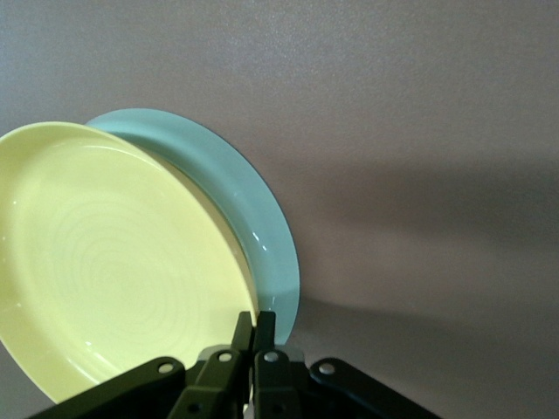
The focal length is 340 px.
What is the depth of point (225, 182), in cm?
17.3
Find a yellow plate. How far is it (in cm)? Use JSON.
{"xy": [114, 263], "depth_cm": 19.5}
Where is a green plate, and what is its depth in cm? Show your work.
Location: (254, 210)
Edge pixels: (138, 108), (299, 293)
Span in pixels = √((299 − 138)² + (293 − 108)²) = 245 px
Physical span ≈ 13.2 cm
Distance = focal length × physical span / span in pixels = 340 × 13.2 / 245 = 18.3 cm
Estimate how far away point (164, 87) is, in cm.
17.4
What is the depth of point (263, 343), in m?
0.130
